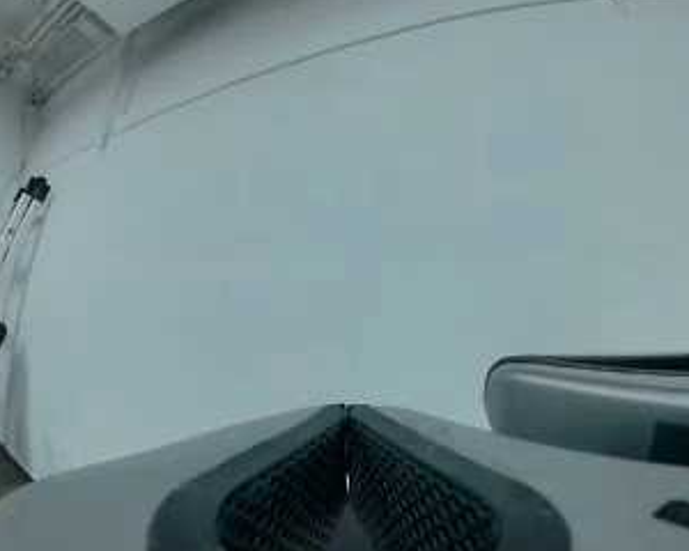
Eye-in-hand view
How much depth separates point 490,265 from point 407,67?
[A] 4 inches [B] 9 inches
[B]
distance from camera to point 453,366?
[A] 33 inches [B] 16 inches
[A]
I'd like the distance from the camera to point 182,177.
[A] 99 inches [B] 56 inches
[B]
Report the depth difference of point 88,182 with respect to point 350,304.
[A] 71 inches [B] 15 inches [C] 33 inches [D] 7 inches
[C]
Estimate how far from the lens point 437,292 is.
[A] 155 inches [B] 35 inches [C] 73 inches [D] 16 inches
[B]
Using depth, how far is point 350,304 from point 453,366?
[A] 13 inches [B] 28 inches
[A]
